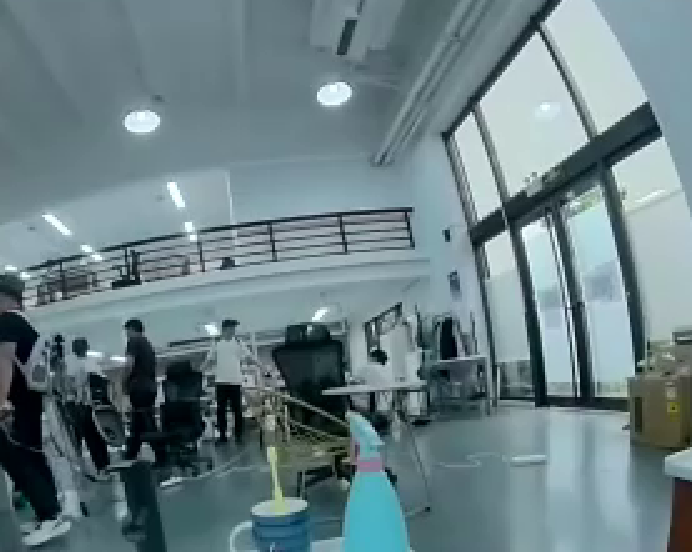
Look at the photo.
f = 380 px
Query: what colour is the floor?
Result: grey
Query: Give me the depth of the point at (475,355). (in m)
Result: about 5.00 meters
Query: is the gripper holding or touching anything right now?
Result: No gripper fingers are clearly visible, so I can't tell that it's holding or touching anything.
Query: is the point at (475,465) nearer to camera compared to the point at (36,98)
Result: yes
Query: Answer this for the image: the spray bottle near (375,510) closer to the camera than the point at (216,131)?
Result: yes
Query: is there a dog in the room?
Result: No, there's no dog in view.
